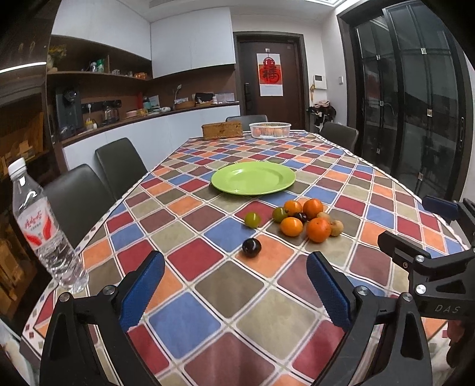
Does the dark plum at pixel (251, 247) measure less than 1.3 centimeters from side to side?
no
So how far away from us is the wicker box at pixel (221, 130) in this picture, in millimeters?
Somewhere near 1082 millimeters.
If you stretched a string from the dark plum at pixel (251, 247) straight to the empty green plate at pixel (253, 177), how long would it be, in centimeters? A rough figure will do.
Straight line: 28 centimeters.
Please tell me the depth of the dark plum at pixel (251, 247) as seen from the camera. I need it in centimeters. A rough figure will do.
That's 25 centimeters.
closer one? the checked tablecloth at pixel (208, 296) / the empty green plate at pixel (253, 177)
The checked tablecloth.
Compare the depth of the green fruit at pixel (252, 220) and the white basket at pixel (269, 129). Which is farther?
The farther one is the white basket.
